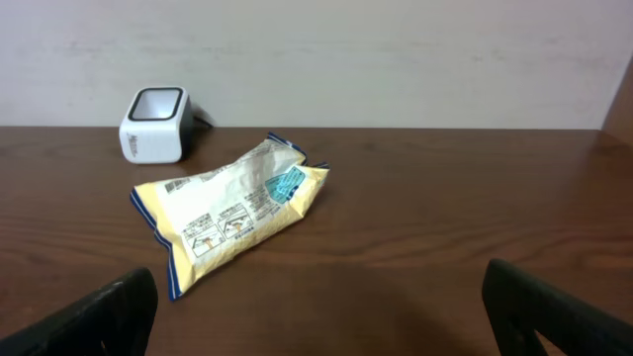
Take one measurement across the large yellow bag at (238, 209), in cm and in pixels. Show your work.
Actual size ≈ 18.0 cm
Edges: (158, 242), (326, 174)
Apparent size = √((326 − 158)² + (242 − 174)²) = 181 px
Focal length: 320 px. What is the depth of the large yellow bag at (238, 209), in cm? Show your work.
Distance from the camera = focal length × actual size / apparent size = 320 × 18.0 / 181 = 31.8 cm
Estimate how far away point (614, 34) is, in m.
0.512
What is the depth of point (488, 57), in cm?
53.3
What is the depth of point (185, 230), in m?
0.305
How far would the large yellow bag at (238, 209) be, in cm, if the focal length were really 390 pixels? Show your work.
Distance from the camera = focal length × actual size / apparent size = 390 × 18.0 / 181 = 38.8 cm
